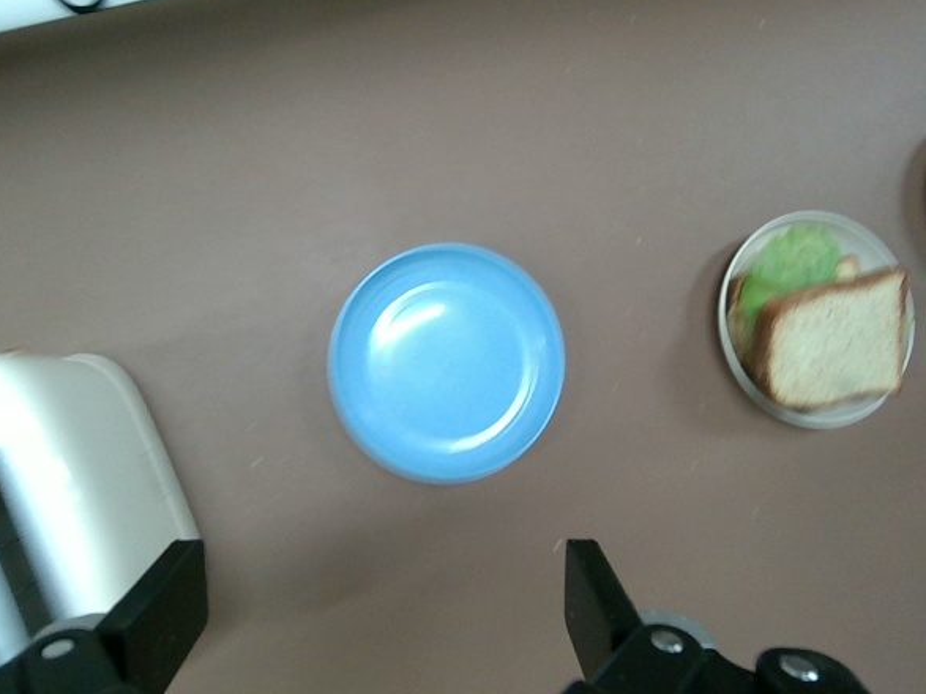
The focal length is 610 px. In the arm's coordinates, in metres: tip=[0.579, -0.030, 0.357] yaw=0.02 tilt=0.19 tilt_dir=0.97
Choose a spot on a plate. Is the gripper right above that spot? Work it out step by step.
Plate: pixel (447, 346)
Spot straight below the gripper: (369, 425)
Gap right in the image ~ 0.068 m
Gap up in the image ~ 0.066 m
Image right, in the arm's axes = (cos(yaw), sin(yaw)) = (cos(0.02), sin(0.02)) = (1.000, 0.020)
Image up, in the arm's axes = (-sin(yaw), cos(yaw)) = (-0.020, 1.000)
Move = gap right * image right + gap up * image up = 0.068 * (1.000, 0.020) + 0.066 * (-0.020, 1.000) = (0.067, 0.067) m
New position = tip + move = (0.579, -0.030) + (0.067, 0.067) = (0.646, 0.037) m
Distance to move = sqrt(0.067**2 + 0.067**2) = 0.095 m
Lined up (within 0.02 m)? 0.095 >= 0.02, so no
